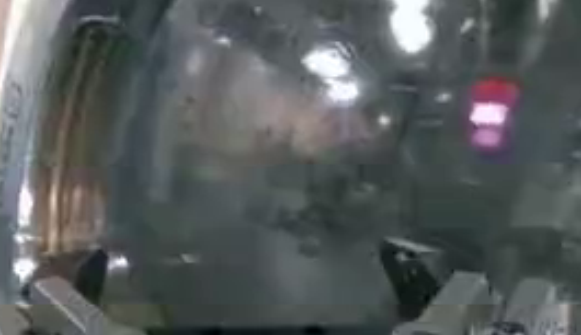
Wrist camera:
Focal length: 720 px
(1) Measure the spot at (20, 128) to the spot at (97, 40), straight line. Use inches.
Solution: Around 3.1 inches.
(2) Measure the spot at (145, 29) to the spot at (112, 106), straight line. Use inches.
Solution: Around 2.2 inches.
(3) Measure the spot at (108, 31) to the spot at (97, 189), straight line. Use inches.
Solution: Around 4.3 inches.
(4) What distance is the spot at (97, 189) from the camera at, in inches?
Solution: Around 19.0 inches.
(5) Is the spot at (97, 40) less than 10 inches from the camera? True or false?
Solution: False.
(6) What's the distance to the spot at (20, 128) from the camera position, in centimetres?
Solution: Around 46.2 centimetres.
